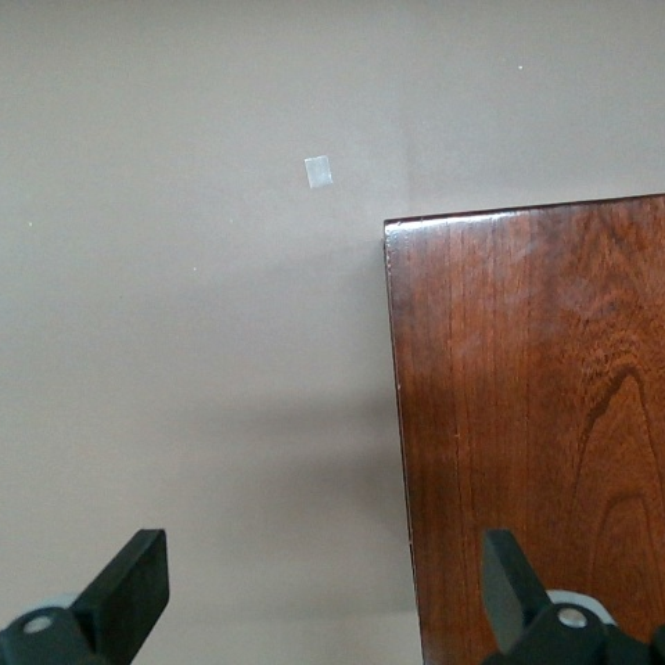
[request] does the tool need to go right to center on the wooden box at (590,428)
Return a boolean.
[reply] True
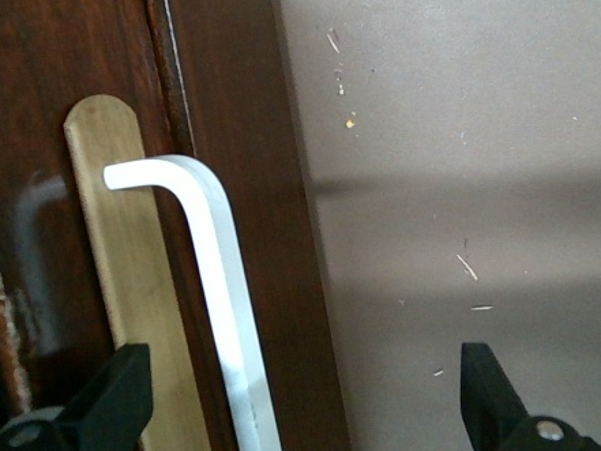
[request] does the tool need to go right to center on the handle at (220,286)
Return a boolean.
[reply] False
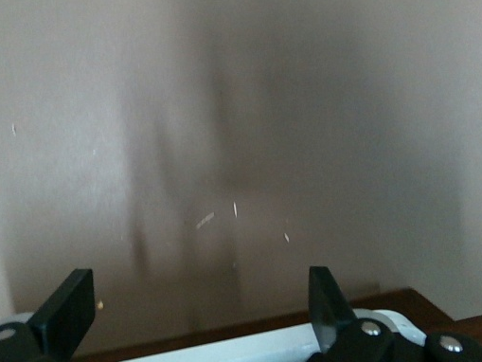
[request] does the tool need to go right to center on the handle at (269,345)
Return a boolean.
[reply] True
